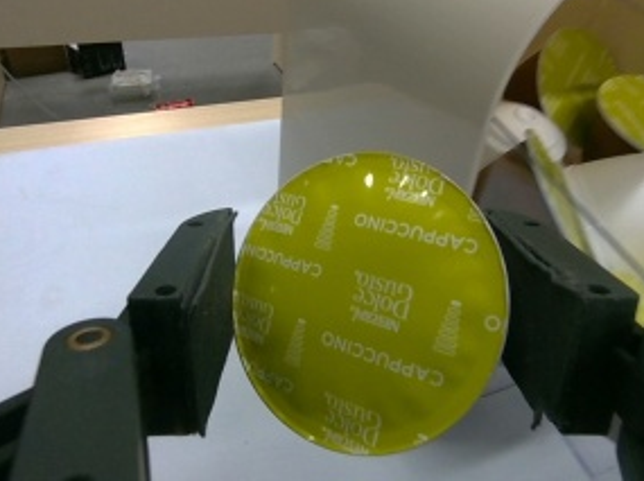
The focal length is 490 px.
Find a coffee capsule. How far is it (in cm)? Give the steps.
Position in the image: (371, 303)
Edges: (233, 303), (507, 303)
Size in the image = 507 − 233 = 274 px
Actual size ≈ 4.4 cm
Distance from the camera = focal length × actual size ÷ size in the image = 490 × 4.4 ÷ 274 = 7.9 cm
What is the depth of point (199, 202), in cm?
36.1
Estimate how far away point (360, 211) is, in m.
0.08
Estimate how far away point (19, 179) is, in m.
0.37
